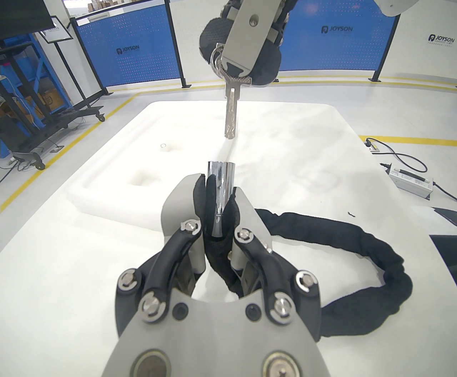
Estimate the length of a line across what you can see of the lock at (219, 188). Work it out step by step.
Physical span ≈ 4.9 cm
Edges: (216, 236), (221, 161)
Apparent span = √((221 − 216)² + (236 − 161)²) = 75 px
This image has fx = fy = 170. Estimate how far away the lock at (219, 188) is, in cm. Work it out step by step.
Distance from the camera = focal length × physical span / apparent span = 170 × 4.9 / 75 = 11.1 cm
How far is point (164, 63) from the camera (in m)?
2.563
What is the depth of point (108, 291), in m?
0.182
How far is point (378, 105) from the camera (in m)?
1.772
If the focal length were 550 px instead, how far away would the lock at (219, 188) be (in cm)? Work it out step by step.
Distance from the camera = focal length × physical span / apparent span = 550 × 4.9 / 75 = 35.9 cm
